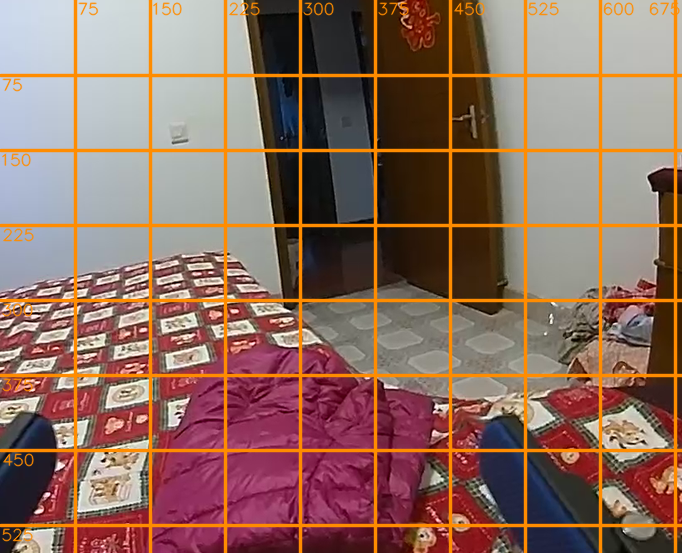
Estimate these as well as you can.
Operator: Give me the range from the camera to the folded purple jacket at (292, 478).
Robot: 0.38 m.
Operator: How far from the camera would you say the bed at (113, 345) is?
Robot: 0.92 m.
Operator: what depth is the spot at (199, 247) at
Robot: 2.59 m.
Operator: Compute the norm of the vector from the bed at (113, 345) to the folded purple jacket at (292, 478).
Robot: 0.67 m.
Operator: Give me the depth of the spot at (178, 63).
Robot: 2.35 m.
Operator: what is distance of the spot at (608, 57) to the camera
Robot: 1.59 m.
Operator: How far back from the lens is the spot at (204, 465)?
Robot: 0.42 m.
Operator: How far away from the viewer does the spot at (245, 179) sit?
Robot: 2.64 m.
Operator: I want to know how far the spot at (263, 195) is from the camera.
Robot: 2.70 m.
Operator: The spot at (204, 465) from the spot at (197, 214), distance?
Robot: 2.27 m.
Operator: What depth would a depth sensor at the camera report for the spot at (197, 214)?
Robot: 2.55 m.
